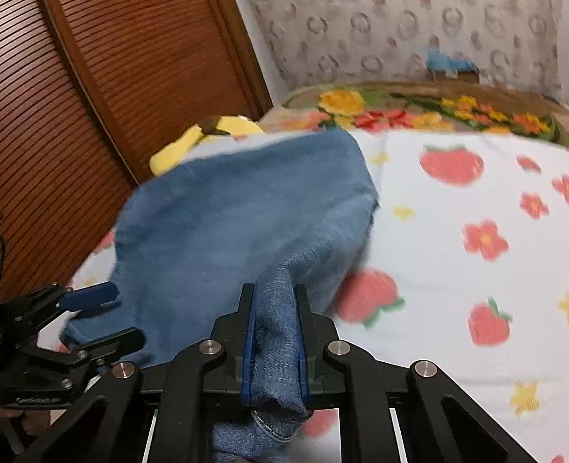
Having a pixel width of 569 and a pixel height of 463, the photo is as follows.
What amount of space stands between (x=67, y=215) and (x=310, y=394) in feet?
2.731

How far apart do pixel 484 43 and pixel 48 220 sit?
2342 mm

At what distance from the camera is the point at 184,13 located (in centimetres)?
85.9

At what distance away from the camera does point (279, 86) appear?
2263 mm

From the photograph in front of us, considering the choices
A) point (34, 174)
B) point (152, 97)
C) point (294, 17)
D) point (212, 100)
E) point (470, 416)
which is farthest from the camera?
point (294, 17)

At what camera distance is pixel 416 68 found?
1.654 metres

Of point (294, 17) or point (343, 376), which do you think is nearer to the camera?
point (343, 376)

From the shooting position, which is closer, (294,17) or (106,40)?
(106,40)

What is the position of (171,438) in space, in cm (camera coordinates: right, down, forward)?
(-2.2, 4.2, 4.6)

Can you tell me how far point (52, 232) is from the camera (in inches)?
24.00

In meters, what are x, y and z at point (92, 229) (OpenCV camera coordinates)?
(-0.549, -0.005, 0.721)

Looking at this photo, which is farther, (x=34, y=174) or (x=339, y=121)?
(x=339, y=121)

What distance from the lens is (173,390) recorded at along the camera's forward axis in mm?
60

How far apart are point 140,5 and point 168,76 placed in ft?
0.978

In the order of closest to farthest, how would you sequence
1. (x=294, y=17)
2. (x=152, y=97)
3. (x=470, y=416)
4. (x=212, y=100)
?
(x=470, y=416), (x=152, y=97), (x=212, y=100), (x=294, y=17)

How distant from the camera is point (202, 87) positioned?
3.368 feet

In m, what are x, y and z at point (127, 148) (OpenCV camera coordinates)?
(-0.468, -0.250, 0.772)

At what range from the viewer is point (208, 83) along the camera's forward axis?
3.444 ft

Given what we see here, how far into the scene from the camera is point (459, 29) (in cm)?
130.3

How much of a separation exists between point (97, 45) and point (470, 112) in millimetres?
1330

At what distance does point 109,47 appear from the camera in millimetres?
648

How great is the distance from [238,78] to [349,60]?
1071 millimetres

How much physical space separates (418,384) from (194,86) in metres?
1.157
